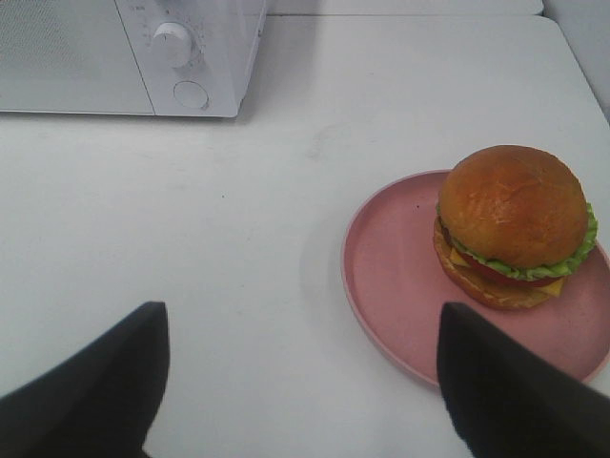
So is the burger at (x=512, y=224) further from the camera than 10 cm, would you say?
yes

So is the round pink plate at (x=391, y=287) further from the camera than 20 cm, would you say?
yes

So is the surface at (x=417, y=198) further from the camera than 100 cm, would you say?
no

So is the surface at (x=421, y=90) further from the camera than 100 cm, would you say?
no

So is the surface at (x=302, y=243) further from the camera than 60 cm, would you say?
no

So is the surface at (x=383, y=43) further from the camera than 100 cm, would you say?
no

